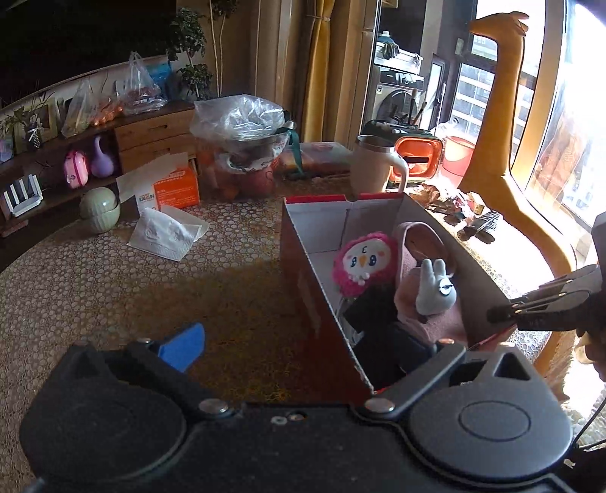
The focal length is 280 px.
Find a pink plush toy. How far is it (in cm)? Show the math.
Pixel: (367, 261)
Edge pixels: (333, 278), (397, 249)
Size in the image = √((397 - 333)² + (278 - 249)²) = 70 px
Physical size ≈ 8.7 cm
Distance from the camera = focal length × physical size / size in the image = 280 × 8.7 / 70 = 34.8 cm
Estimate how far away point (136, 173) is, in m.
0.475
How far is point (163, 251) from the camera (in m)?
0.428
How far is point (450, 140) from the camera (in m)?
2.205
